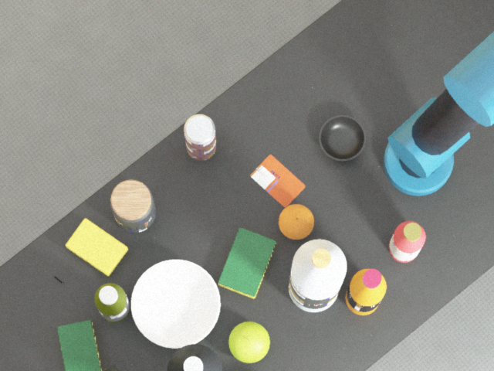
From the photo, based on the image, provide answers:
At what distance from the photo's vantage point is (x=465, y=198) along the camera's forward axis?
9.937 feet

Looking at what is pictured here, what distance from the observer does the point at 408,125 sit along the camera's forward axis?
9.283 feet

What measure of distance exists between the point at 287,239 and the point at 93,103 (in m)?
0.958

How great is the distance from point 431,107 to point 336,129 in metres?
0.432

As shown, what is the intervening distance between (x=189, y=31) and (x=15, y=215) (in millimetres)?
569

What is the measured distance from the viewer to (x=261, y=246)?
2982mm

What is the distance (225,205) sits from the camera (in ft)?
9.924

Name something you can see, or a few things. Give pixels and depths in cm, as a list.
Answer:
- can [200, 137]: 291.2 cm
- bottle [316, 275]: 272.4 cm

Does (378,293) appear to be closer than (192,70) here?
Yes

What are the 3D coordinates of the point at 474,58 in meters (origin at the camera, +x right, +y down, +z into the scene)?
(0.309, -0.173, 2.324)

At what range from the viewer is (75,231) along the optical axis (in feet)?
9.808

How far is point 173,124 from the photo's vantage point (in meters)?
3.819

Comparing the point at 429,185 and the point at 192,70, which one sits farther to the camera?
the point at 192,70

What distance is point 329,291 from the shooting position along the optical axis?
2759mm

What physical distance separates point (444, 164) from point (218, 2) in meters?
1.036

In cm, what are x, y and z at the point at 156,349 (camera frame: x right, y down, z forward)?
(-15.8, 28.5, 297.2)

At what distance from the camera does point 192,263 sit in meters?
2.955

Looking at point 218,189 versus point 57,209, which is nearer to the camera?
point 218,189
